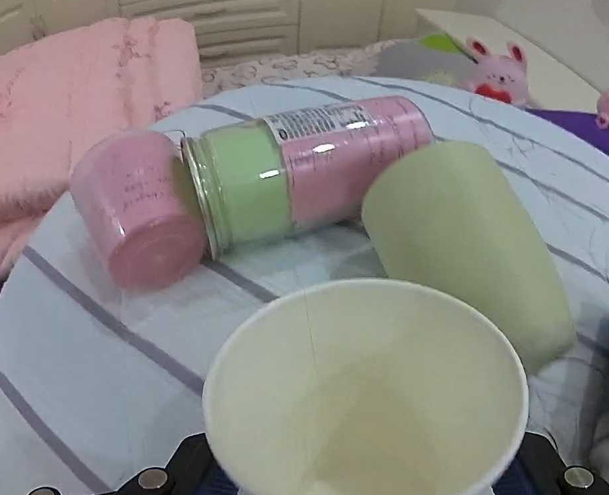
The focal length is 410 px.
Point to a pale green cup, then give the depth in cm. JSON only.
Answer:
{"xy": [464, 246], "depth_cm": 15.5}

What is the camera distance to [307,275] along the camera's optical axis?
217 millimetres

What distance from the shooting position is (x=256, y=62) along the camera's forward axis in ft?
4.580

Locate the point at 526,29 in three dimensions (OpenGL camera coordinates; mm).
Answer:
(851, 922, -1322)

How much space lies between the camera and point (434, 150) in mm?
176

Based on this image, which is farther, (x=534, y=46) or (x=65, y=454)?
(x=534, y=46)

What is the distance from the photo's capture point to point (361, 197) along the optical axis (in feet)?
0.706

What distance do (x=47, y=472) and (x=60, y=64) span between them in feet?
3.526

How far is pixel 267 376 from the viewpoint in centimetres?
10.4

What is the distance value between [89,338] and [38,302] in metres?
0.050

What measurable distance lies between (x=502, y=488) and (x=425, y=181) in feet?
0.418

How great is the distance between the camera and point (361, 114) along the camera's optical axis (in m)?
0.210

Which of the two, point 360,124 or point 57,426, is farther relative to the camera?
point 360,124

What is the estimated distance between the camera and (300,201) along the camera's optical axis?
8.00 inches

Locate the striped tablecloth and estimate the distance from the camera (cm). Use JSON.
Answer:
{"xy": [105, 386], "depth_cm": 17.4}

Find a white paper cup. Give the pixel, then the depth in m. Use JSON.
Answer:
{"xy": [365, 419], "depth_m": 0.119}

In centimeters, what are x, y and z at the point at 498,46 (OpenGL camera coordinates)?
(64.4, 73.0, -120.3)

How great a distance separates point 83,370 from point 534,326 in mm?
206

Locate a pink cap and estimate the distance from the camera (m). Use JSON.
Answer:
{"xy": [138, 213], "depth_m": 0.182}

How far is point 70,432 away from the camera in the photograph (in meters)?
0.157

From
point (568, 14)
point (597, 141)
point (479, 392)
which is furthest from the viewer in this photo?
point (568, 14)
